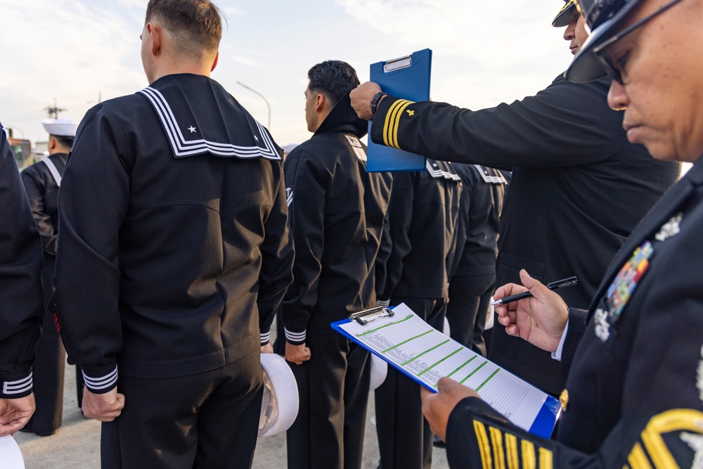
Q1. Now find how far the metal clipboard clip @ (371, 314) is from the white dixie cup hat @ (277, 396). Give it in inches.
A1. 13.9

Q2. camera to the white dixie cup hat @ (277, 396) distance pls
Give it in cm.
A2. 124.3

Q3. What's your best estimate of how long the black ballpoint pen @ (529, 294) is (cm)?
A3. 14.3

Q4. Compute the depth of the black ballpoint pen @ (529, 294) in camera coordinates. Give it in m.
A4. 0.948

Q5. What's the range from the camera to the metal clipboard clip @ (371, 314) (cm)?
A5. 101.2

